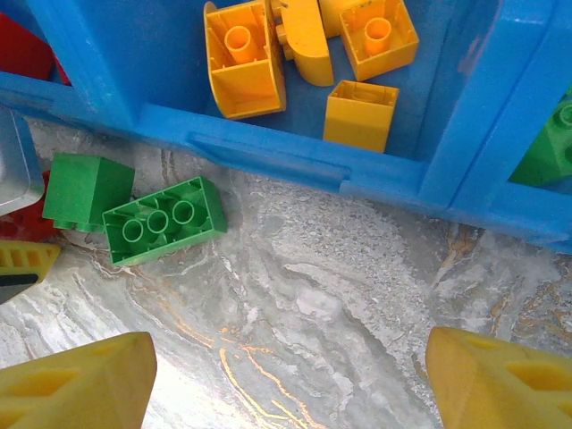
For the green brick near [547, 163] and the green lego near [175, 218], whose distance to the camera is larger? The farther one is the green lego.
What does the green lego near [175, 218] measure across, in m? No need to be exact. It measures about 0.03 m.
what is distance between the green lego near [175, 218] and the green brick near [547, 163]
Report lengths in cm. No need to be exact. Somewhere around 18 cm.
